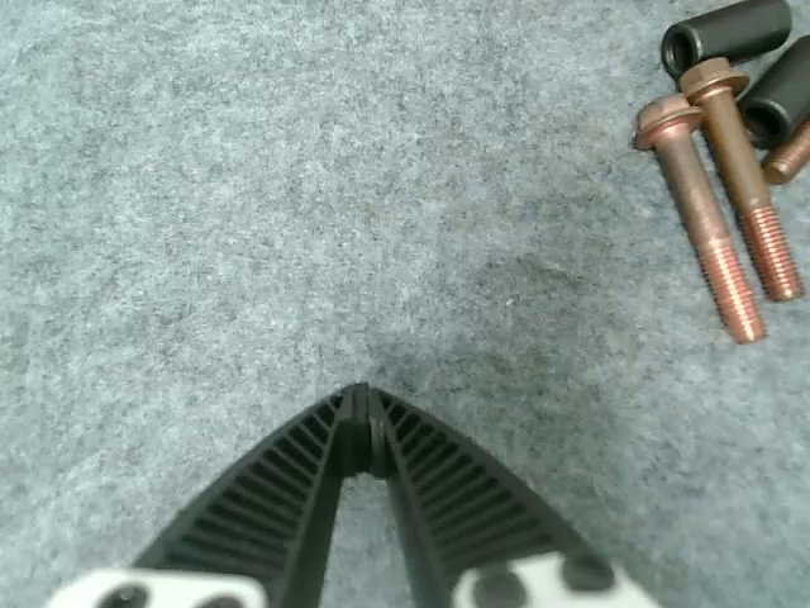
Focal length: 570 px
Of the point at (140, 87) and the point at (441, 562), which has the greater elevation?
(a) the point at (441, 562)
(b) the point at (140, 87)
(a)

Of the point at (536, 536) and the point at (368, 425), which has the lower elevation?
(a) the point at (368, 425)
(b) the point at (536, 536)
(a)

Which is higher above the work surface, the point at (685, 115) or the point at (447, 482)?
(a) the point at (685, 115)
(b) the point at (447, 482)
(b)

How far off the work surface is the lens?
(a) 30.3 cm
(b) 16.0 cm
(b)

